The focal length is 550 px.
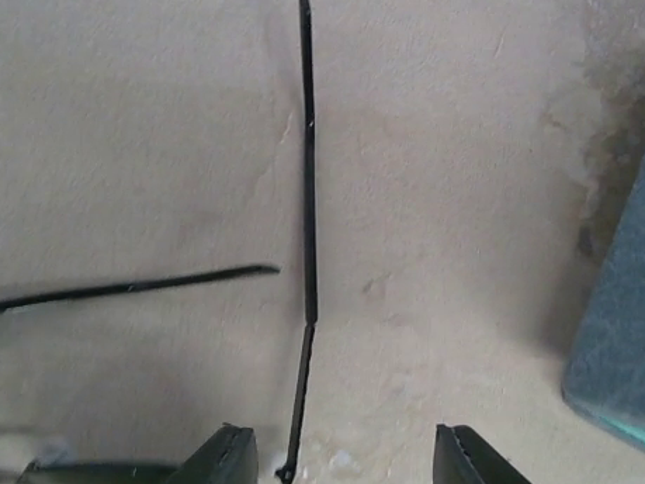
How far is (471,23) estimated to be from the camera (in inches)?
7.79

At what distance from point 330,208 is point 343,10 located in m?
0.07

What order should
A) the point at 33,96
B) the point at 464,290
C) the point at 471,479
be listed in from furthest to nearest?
the point at 464,290, the point at 33,96, the point at 471,479

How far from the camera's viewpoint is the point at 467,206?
0.19 meters

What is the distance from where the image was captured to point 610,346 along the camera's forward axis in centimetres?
15.5

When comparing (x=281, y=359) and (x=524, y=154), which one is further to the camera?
(x=524, y=154)

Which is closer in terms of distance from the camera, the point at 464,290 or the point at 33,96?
the point at 33,96

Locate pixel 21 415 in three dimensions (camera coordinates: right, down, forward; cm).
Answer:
(-8.5, 4.9, 15.5)

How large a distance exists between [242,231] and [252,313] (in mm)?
26

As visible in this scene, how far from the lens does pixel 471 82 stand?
0.641ft

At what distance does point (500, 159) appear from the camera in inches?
7.66

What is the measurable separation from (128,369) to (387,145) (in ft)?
0.36

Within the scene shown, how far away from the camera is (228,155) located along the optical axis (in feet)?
0.57

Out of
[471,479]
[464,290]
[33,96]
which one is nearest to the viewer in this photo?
[471,479]

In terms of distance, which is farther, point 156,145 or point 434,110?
point 434,110

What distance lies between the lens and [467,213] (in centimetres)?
19.0

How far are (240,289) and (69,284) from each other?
50mm

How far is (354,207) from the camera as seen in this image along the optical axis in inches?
7.15

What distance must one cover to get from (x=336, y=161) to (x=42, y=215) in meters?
0.09

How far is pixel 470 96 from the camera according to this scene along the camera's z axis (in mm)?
195

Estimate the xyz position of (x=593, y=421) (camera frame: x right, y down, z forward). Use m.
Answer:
(0.096, 0.064, 0.189)

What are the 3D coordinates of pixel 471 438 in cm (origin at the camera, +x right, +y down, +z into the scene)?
(2.3, 3.0, 8.2)

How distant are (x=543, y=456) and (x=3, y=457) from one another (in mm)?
170
